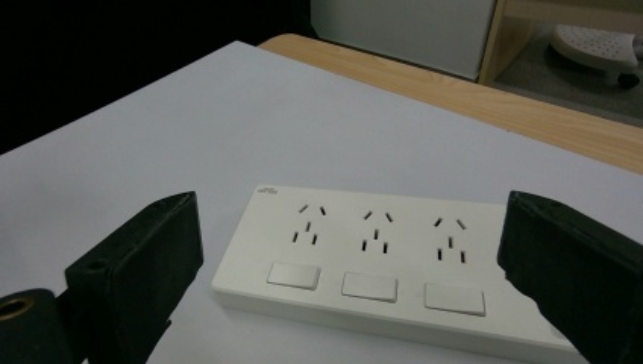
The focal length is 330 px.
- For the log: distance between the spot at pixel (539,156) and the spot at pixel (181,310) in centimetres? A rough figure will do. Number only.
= 29
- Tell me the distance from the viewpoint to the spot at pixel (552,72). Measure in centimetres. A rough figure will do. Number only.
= 146
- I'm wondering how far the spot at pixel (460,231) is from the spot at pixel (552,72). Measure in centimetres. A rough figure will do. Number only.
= 166
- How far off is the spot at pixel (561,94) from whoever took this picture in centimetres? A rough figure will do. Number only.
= 133
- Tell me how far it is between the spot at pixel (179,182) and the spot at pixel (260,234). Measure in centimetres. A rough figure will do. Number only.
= 12
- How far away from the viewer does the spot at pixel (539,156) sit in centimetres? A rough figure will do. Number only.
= 27
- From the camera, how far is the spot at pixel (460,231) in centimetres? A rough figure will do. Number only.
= 20
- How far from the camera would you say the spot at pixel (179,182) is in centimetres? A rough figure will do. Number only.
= 30
